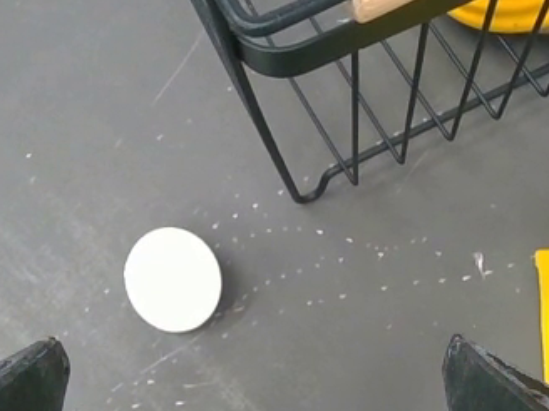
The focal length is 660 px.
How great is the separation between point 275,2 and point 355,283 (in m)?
0.177

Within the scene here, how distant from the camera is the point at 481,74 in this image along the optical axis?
360 millimetres

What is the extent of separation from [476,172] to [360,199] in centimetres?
6.1

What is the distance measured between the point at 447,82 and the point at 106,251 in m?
0.206

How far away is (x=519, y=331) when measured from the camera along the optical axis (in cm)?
31.1

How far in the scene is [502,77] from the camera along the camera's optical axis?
14.09 inches

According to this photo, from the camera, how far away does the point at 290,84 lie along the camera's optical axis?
376 millimetres

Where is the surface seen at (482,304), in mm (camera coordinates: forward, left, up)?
(318, -102, -49)

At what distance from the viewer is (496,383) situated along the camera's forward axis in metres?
0.116

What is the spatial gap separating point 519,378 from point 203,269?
22.0cm

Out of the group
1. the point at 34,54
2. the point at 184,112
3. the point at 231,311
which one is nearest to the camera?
the point at 231,311

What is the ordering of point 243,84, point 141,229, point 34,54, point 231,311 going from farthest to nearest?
point 34,54
point 141,229
point 231,311
point 243,84

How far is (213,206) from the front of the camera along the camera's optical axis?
355 millimetres

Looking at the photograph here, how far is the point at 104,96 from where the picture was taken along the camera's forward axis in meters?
0.390

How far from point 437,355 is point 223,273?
115mm

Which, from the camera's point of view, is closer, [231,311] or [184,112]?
[231,311]

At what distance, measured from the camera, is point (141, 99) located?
386 mm

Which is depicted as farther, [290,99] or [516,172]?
[290,99]

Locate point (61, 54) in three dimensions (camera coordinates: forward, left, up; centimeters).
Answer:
(40.5, 12.9, 9.1)

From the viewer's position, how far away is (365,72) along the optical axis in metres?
0.370

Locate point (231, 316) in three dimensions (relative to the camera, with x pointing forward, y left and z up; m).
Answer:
(0.331, 0.022, -0.057)

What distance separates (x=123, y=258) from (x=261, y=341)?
0.089 m

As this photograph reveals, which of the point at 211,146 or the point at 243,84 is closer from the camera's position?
the point at 243,84
